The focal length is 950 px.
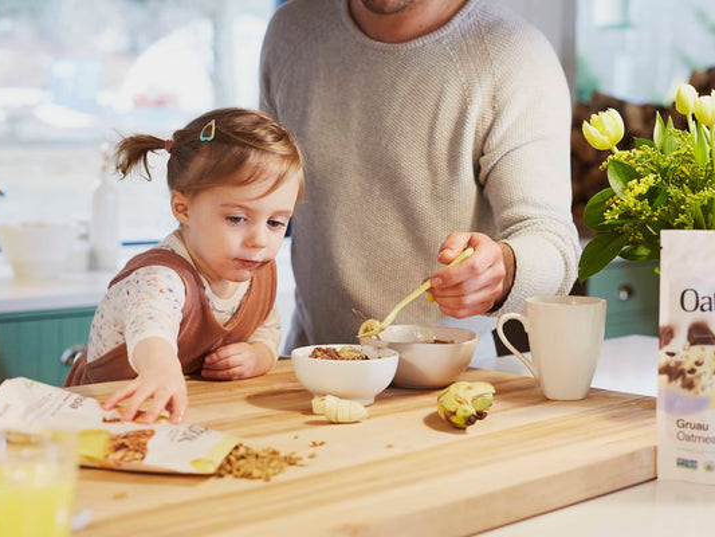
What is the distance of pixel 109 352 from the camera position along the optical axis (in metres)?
1.52

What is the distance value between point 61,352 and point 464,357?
4.39 feet

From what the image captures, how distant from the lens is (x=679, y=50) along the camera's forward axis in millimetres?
4846

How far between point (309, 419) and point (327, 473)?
22cm

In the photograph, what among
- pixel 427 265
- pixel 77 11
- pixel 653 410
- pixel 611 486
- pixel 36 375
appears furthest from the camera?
pixel 77 11

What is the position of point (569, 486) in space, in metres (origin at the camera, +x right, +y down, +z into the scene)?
(0.23, 0.23, 1.01)

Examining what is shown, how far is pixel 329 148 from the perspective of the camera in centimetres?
195

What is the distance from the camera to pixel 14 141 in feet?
10.4

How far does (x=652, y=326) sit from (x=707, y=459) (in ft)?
8.48

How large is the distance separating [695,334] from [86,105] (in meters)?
2.68

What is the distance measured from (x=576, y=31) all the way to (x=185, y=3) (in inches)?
64.1

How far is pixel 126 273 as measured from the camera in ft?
4.86

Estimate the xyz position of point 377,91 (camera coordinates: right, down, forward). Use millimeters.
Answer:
(40, -354, 1910)

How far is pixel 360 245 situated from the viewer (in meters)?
1.91

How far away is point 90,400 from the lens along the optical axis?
1152 millimetres

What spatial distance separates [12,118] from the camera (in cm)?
316

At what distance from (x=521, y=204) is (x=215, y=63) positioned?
84.0 inches

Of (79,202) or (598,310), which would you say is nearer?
(598,310)

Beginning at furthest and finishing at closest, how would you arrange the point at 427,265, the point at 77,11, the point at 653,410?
the point at 77,11, the point at 427,265, the point at 653,410

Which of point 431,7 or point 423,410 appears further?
point 431,7

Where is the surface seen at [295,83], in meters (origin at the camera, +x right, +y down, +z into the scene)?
(-0.13, -0.39, 2.03)

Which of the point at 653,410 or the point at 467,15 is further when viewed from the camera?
the point at 467,15

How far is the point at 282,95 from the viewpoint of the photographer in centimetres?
206
